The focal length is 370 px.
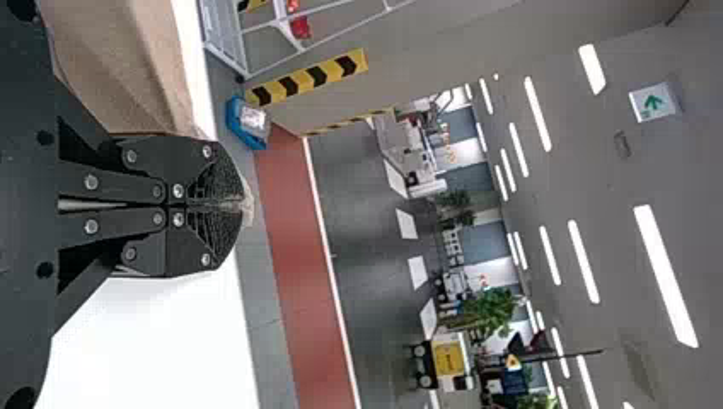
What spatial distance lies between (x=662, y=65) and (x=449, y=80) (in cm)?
150.8

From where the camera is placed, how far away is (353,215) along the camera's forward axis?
13.469 feet

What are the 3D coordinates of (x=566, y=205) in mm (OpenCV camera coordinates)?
(3151, 37, 5806)

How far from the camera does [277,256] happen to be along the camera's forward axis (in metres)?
2.265

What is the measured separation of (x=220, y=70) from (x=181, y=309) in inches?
80.76

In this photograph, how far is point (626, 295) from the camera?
4283mm

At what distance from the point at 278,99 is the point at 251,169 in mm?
474

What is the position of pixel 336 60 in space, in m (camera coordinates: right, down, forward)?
(-0.176, -0.830, 2.149)

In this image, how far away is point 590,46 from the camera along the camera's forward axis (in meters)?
3.550

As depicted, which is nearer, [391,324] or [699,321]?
[699,321]

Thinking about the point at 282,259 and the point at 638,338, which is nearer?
the point at 282,259

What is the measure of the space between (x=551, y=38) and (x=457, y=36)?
2.293 feet

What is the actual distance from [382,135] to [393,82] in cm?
439.6

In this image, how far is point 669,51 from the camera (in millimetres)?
2478

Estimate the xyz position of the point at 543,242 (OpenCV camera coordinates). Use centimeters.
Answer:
(386.1, 87.5, 809.0)

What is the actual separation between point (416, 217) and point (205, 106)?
8.599m

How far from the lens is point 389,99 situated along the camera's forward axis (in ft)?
8.772

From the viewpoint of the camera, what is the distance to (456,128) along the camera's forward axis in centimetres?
1346.5

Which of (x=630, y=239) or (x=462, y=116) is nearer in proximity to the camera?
(x=630, y=239)

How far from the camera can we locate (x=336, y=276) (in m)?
3.157

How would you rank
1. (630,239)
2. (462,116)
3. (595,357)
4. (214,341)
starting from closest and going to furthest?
(214,341)
(630,239)
(595,357)
(462,116)

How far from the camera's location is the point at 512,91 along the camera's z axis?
7481 mm

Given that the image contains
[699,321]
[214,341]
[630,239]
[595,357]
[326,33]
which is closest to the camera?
[214,341]
